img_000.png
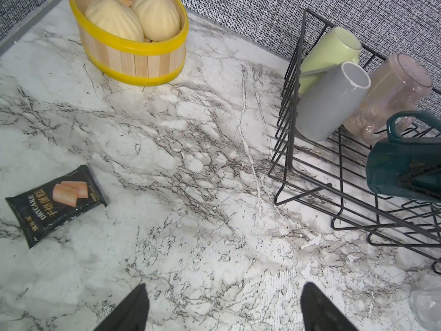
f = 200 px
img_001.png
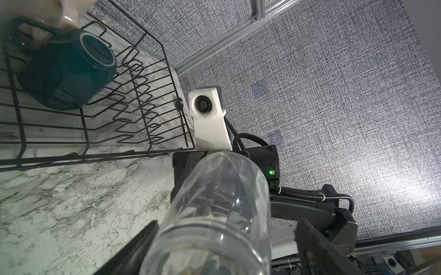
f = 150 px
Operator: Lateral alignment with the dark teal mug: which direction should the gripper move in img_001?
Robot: left
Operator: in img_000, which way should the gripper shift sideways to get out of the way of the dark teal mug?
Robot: left
